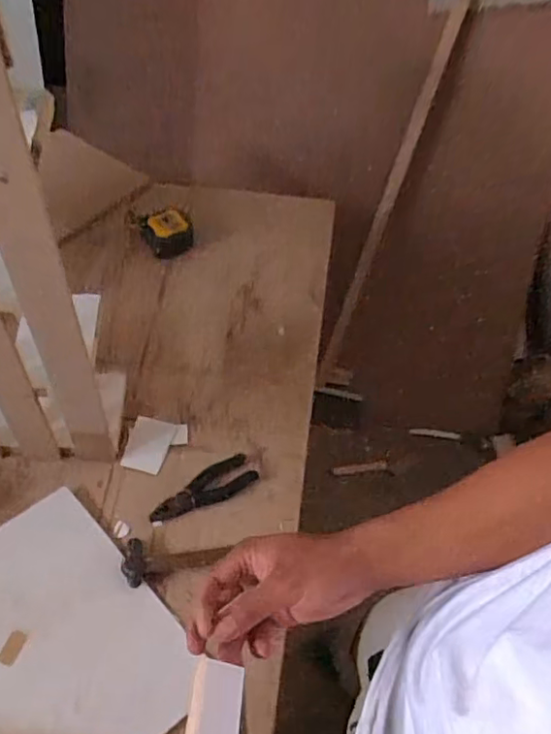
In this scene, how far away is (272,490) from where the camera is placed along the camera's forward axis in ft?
2.497

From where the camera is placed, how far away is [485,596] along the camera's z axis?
43.2 centimetres

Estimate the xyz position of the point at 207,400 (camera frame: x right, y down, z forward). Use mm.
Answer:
(-102, 60, 857)

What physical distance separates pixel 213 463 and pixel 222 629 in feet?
1.241

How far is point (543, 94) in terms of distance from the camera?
5.656 feet

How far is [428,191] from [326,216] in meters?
0.770

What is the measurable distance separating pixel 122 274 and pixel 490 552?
793 mm

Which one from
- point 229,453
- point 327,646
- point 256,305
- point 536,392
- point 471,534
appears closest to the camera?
point 471,534

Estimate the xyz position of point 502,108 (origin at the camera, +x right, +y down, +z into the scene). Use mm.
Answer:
(541, -595, 1726)

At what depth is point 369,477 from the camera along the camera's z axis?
1.638 meters

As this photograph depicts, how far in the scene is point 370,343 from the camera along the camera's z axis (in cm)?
190.0

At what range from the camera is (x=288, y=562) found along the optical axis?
1.394ft

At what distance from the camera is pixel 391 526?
45.9 centimetres

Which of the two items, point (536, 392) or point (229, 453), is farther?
point (536, 392)

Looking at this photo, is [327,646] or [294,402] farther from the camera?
[294,402]

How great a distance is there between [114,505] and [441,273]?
56.07 inches

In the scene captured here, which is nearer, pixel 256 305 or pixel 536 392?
pixel 256 305

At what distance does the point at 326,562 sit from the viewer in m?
0.435

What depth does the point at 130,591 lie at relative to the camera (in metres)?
0.645

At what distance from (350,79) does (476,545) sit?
1.293 m

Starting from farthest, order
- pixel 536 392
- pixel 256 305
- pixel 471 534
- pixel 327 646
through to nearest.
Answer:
pixel 536 392 > pixel 256 305 > pixel 327 646 > pixel 471 534

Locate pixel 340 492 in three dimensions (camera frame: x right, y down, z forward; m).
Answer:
(0.166, 0.360, 1.622)

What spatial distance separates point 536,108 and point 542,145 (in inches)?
3.83
